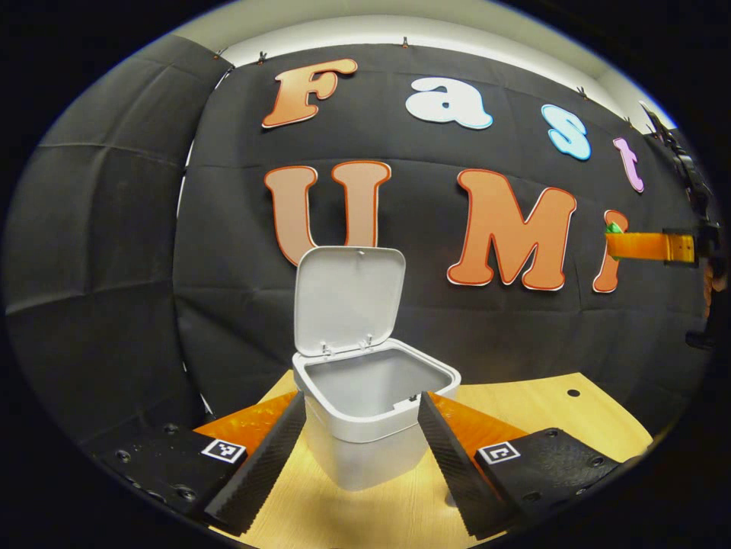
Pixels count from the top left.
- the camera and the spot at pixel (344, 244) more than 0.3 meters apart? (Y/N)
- Y
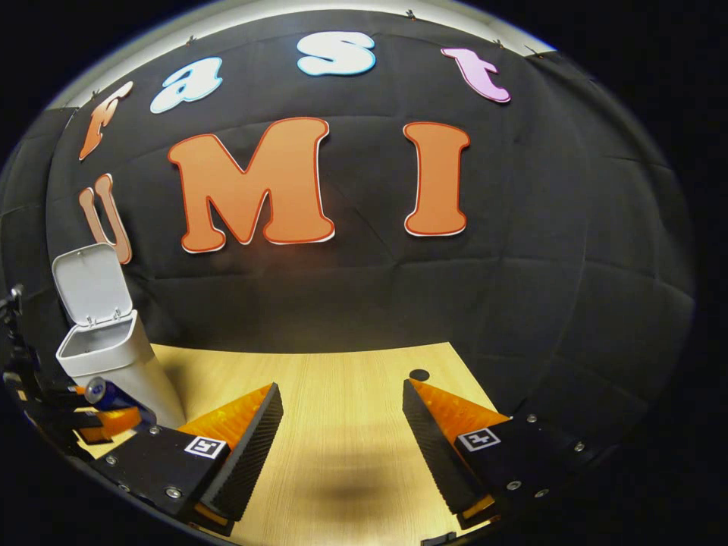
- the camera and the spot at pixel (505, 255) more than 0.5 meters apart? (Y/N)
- Y
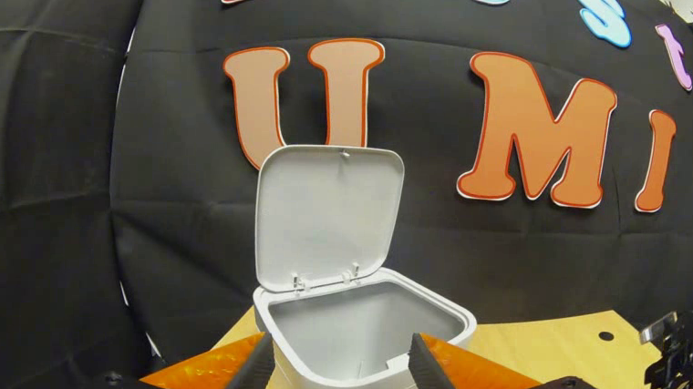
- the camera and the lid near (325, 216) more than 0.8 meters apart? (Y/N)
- N
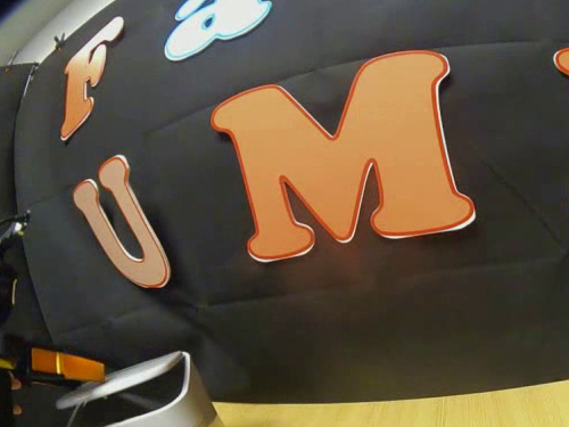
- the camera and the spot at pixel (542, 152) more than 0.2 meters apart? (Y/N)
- Y
